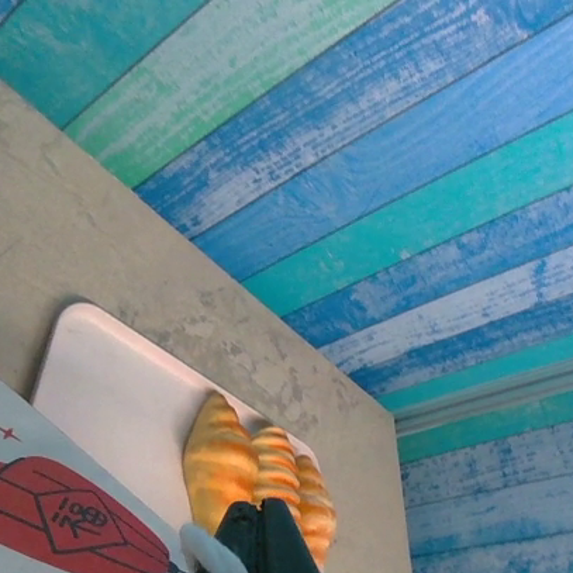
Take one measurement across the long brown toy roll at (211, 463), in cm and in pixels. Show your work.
Actual span ≈ 6.6 cm
Edges: (183, 463), (256, 463)
Span in the image = 256 - 183 = 73 px
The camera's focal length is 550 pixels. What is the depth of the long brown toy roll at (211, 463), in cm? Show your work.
Depth = focal length · actual span / span in the image = 550 · 6.6 / 73 = 49.7 cm
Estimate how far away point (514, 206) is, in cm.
62.1
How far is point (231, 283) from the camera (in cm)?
67.6
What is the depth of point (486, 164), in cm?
57.7
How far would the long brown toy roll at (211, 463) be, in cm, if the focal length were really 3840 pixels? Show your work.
Depth = focal length · actual span / span in the image = 3840 · 6.6 / 73 = 347.2 cm
